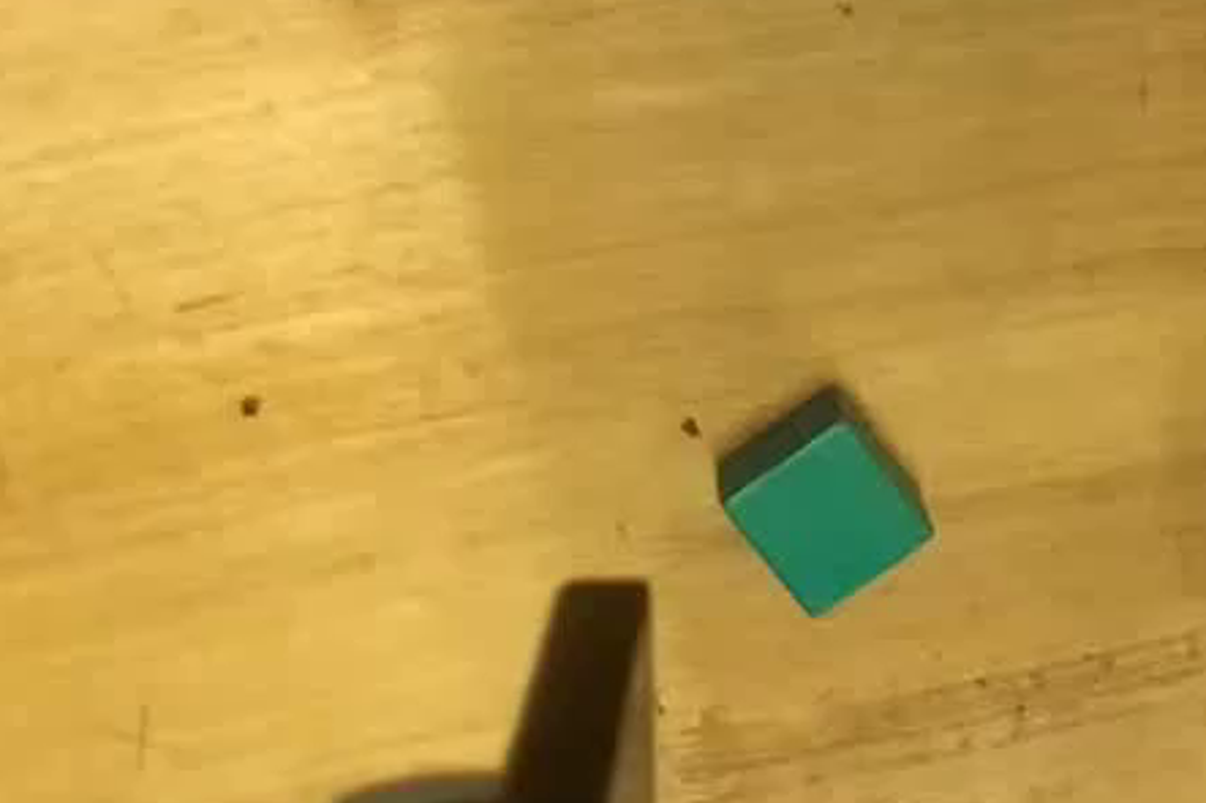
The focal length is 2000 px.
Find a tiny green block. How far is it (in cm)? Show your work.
Location: (818, 496)
Opposite edges: (767, 429), (878, 577)
Size in pixels = sqrt((878 - 767)^2 + (577 - 429)^2) = 185 px
Actual size: about 3.9 cm
Depth = focal length * actual size / size in pixels = 2000 * 3.9 / 185 = 42.2 cm
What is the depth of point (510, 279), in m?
0.416
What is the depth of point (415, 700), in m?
0.446
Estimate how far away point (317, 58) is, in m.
0.397
